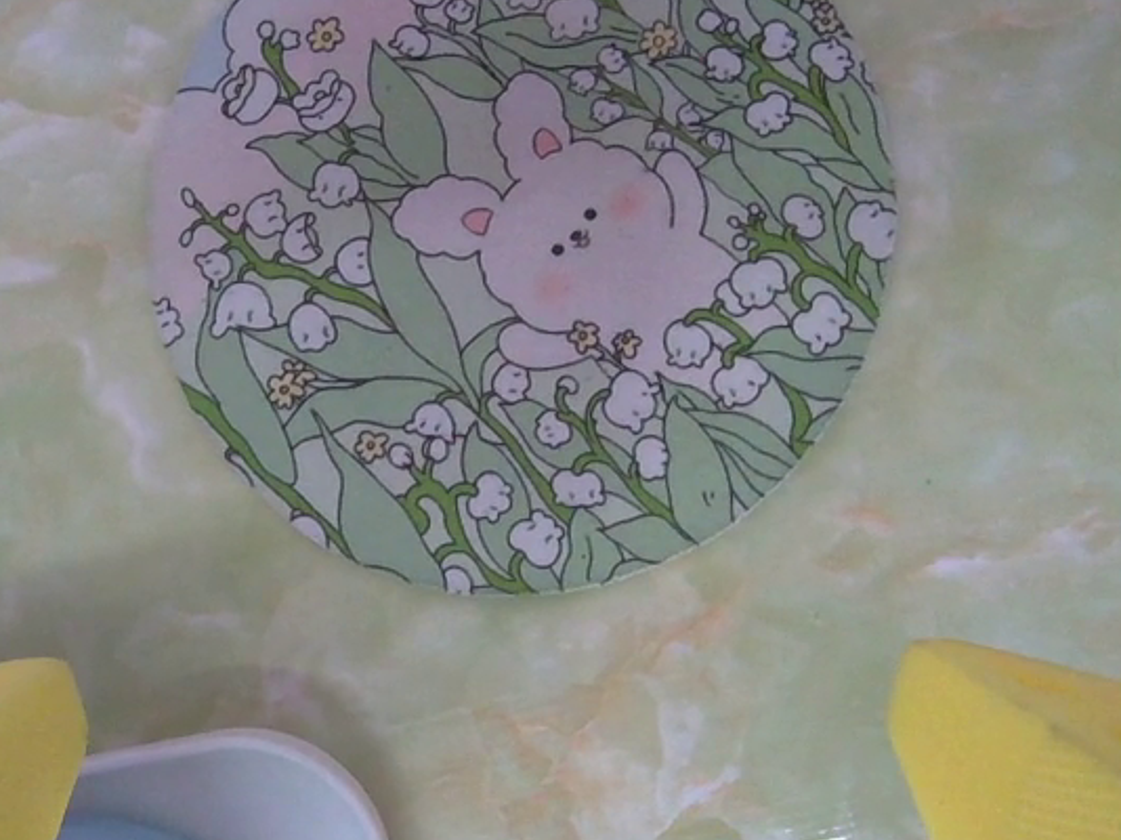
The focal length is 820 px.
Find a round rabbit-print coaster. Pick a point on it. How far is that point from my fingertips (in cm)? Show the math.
Where the fingertips would meet: pixel (485, 689), depth ≈ 9.3 cm
Round rabbit-print coaster: pixel (527, 219), depth ≈ 19.6 cm
Ahead = object depth - fingertip depth = 19.6 - 9.3 = 10.3 cm
Right of the fingertips ≈ 1.2 cm
Down from the fingertips ≈ -7.2 cm
Distance = √(ahead² + right² + down²) = √(10.3² + 1.2² + (-7.2)²) = 12.6 cm
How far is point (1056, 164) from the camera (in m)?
0.188
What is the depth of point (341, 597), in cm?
19.9
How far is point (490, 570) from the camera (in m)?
0.194
